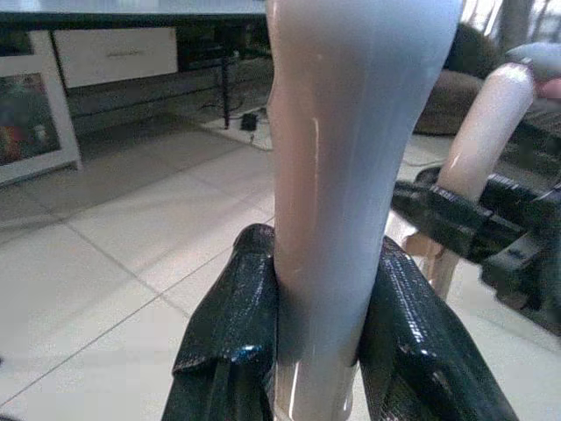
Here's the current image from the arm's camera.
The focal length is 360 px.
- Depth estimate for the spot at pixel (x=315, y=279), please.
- Approximately 2.5 inches.
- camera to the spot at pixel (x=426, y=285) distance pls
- Approximately 2.5 inches.
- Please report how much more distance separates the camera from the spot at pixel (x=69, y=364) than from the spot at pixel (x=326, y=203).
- Approximately 27.1 inches.
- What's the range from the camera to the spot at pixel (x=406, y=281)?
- Approximately 2.5 inches.
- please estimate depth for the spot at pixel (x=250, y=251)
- Approximately 2.7 inches.
